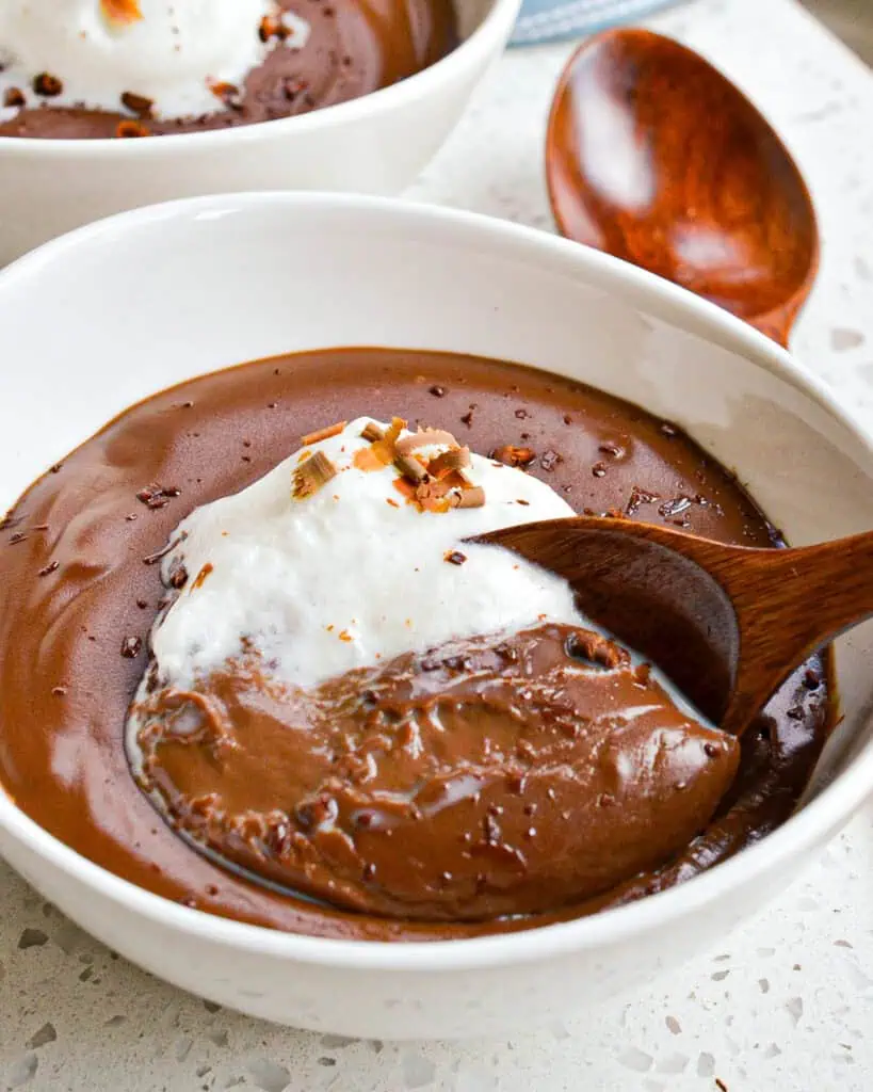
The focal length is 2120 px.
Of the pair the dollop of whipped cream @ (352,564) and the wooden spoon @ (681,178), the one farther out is the wooden spoon.
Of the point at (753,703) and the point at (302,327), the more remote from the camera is the point at (302,327).
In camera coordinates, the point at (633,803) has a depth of 10 inches.
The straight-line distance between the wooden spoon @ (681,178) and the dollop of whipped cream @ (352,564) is 5 inches.
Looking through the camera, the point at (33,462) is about 11 inches away.
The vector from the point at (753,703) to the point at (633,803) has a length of 1 inch.
